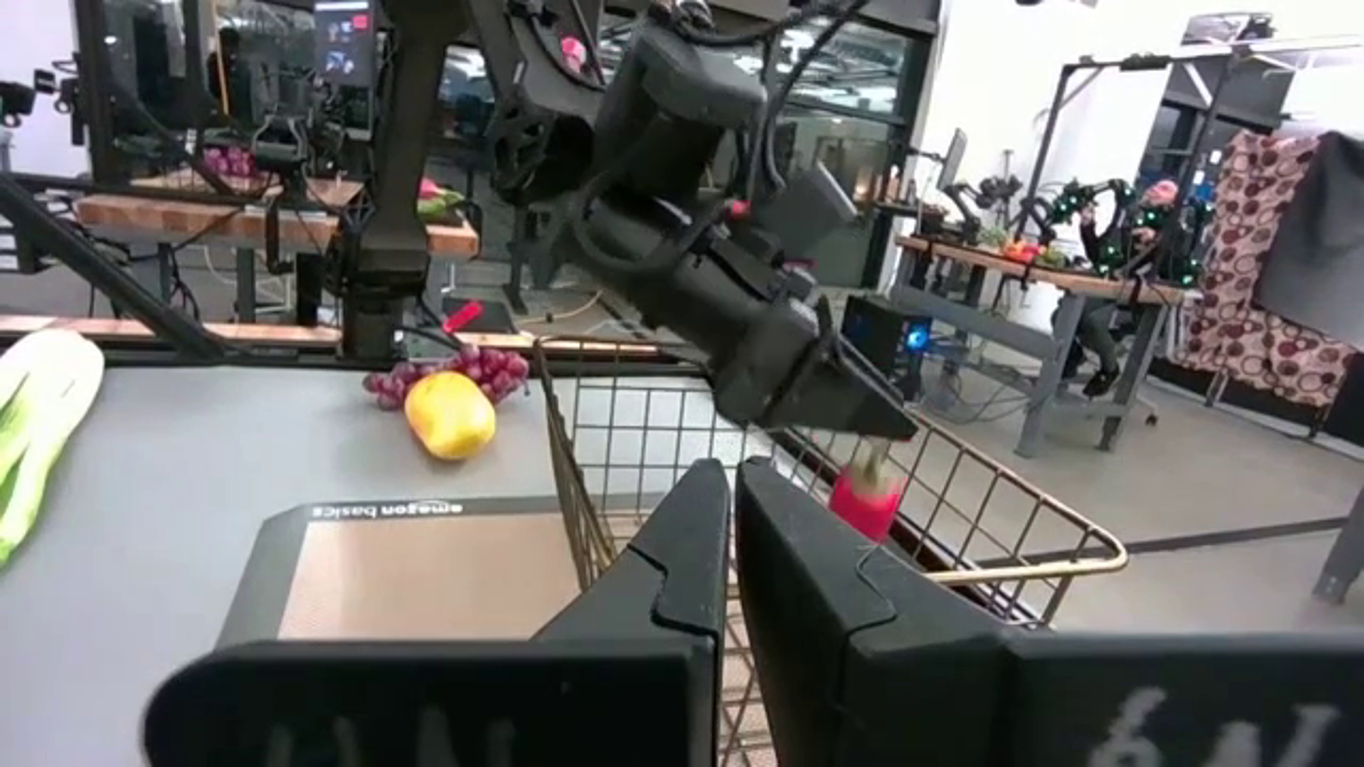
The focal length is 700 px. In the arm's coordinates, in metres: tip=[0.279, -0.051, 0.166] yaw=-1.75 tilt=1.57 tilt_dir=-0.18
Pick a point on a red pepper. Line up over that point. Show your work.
Red pepper: pixel (866, 506)
Where the gripper would land: below the picture
Gap right in the picture ≈ 0.109 m
Gap up in the picture ≈ 0.217 m
Picture right, in the arm's axes = (cos(yaw), sin(yaw)) = (cos(-1.75), sin(-1.75)) = (-0.178, -0.984)
Picture up, in the arm's axes = (-sin(yaw), cos(yaw)) = (0.984, -0.178)
Move = gap right · picture right + gap up · picture up = 0.109 · (-0.178, -0.984) + 0.217 · (0.984, -0.178) = (0.194, -0.146) m
New position = tip + move = (0.279, -0.051) + (0.194, -0.146) = (0.473, -0.197) m
Length of the move = √(0.194² + (-0.146)²) = 0.243 m
Lined up before moving (within 0.02 m)? 0.243 ≥ 0.02, so no
